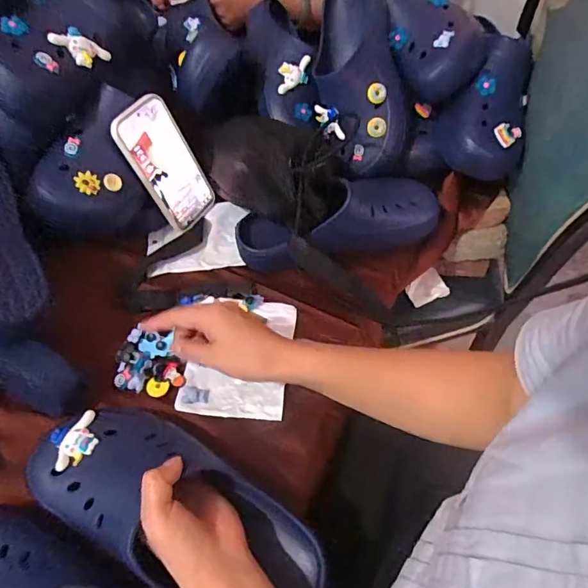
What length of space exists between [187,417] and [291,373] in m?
0.144

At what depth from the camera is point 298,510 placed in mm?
463

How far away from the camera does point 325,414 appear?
0.515 m

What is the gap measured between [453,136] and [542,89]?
126 millimetres

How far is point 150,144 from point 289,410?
0.361 m

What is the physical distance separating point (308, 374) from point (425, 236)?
11.04 inches

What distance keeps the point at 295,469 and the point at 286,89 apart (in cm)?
49.0

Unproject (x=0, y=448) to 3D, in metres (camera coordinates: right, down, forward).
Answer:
(-0.309, 0.163, 0.494)

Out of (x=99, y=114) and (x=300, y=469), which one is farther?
(x=99, y=114)

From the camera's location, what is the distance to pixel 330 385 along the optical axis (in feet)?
1.450

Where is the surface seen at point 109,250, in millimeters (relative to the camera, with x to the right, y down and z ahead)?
(-241, -57, 612)

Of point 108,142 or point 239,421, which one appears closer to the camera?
point 239,421

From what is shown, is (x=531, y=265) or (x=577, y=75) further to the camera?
(x=531, y=265)

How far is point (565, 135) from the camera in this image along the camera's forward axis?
559 mm

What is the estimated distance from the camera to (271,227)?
61.3 centimetres

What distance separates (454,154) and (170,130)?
37.1cm

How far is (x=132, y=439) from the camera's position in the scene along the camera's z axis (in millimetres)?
433

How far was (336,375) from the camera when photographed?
438 mm

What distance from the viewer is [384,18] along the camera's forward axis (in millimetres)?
619

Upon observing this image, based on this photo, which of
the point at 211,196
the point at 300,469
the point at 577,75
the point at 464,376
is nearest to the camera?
the point at 464,376

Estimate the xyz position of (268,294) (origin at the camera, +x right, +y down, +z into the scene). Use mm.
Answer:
(-32, 0, 579)

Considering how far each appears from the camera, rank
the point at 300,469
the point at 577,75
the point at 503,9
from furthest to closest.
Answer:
the point at 503,9, the point at 577,75, the point at 300,469

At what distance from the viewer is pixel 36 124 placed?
517 mm
